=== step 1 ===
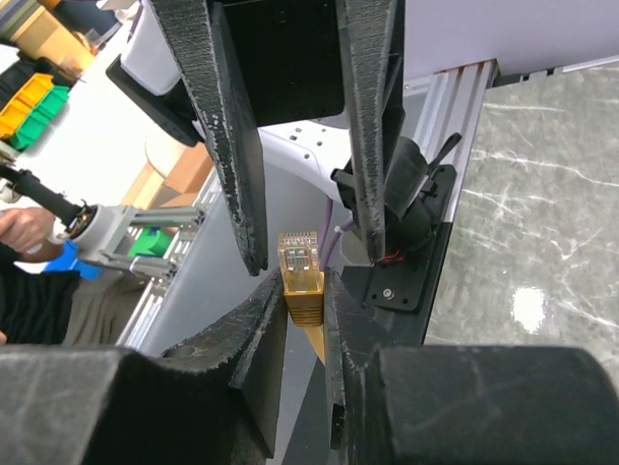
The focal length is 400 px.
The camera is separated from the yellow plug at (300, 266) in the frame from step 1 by 12 cm.
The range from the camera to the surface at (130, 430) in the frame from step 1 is 3 cm.
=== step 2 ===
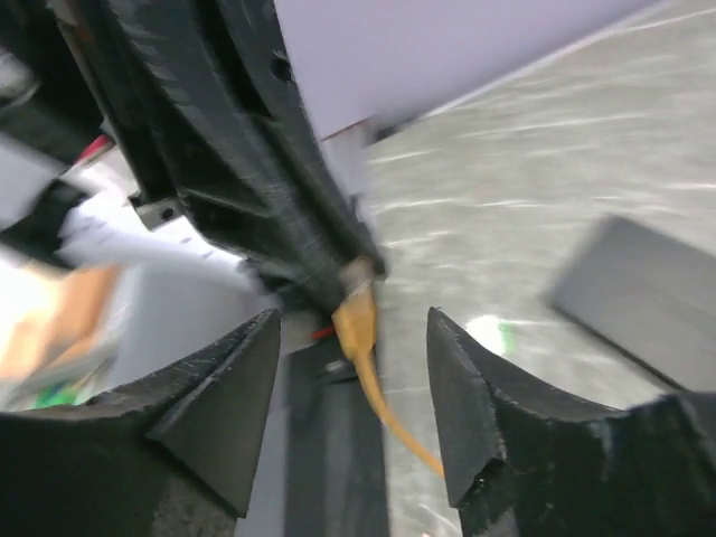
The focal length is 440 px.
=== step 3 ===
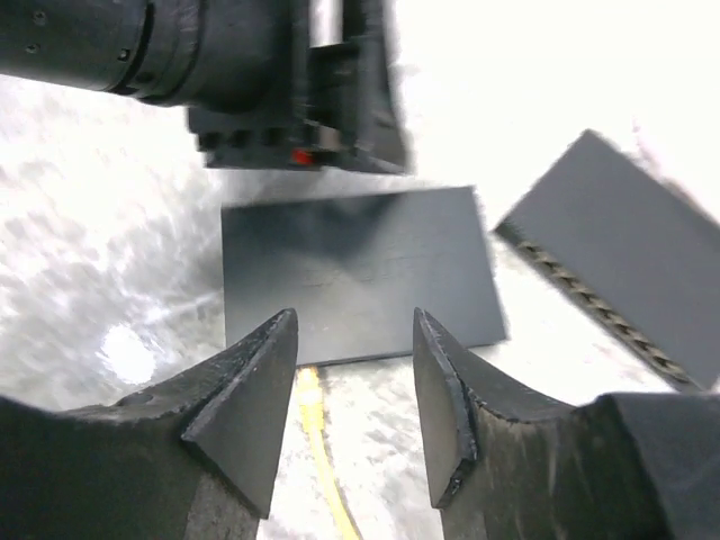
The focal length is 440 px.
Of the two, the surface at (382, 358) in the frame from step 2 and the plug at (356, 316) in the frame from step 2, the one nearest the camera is the plug at (356, 316) in the frame from step 2.
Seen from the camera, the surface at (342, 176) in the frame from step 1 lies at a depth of 38 cm.
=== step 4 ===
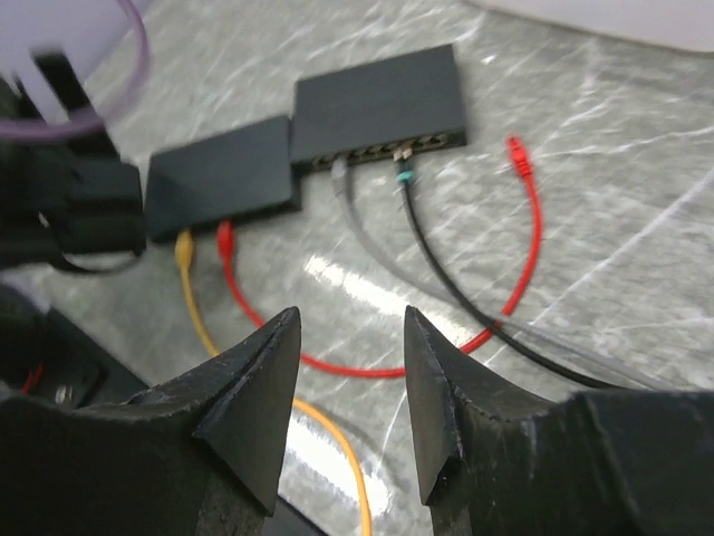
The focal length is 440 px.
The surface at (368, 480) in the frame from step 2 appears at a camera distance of 42 cm.
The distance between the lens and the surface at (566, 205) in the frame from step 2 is 44 cm.
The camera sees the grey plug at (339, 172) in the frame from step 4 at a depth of 39 cm.
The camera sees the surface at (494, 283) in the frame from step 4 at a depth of 33 cm.
